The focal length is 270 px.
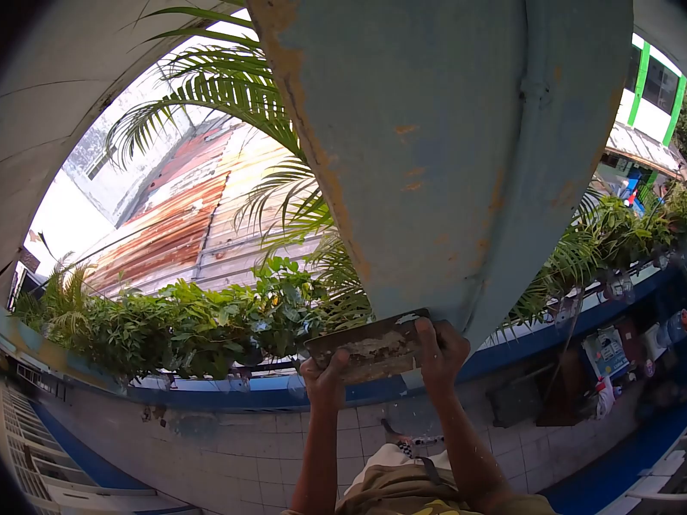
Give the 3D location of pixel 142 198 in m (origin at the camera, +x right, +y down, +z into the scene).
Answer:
(-5.852, -1.764, 5.863)

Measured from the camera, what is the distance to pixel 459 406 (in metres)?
0.333

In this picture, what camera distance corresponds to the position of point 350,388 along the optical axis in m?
2.167

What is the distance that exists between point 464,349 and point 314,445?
296mm

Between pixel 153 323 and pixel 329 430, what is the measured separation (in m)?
1.294

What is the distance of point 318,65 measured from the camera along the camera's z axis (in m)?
0.101

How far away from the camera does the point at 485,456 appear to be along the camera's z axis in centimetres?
29.5

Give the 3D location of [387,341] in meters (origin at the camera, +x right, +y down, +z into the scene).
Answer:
(0.065, 0.126, 0.378)

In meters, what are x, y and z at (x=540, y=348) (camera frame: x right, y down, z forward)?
(1.298, 0.594, 1.315)

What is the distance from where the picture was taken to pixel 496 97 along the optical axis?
0.115 meters

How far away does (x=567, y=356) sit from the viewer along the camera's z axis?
121.8cm

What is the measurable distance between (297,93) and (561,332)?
1790mm

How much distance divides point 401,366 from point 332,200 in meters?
0.314

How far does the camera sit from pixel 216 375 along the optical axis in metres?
1.310

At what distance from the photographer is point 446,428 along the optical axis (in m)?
0.332

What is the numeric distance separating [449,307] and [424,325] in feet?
0.172

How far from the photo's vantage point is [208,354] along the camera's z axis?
115.5 centimetres
